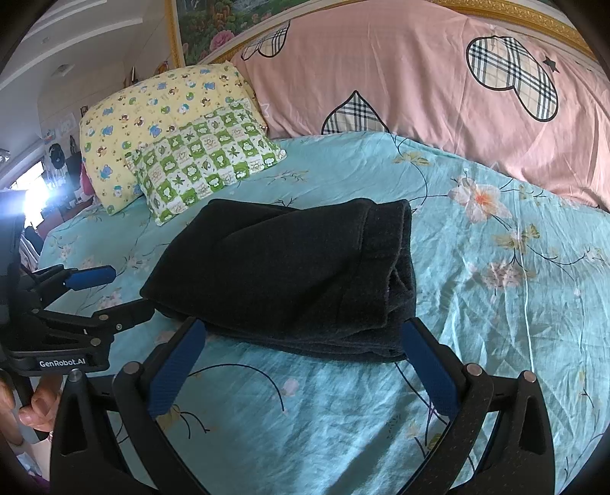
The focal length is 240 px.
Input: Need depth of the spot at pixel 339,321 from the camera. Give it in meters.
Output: approx. 0.134 m
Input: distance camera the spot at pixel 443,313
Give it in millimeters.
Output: approx. 174 mm
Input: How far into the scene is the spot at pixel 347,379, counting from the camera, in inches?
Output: approx. 6.0 in
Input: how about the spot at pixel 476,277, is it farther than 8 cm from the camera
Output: yes
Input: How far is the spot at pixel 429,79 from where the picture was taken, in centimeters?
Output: approx. 29.6 cm
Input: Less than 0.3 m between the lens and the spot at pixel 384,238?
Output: yes
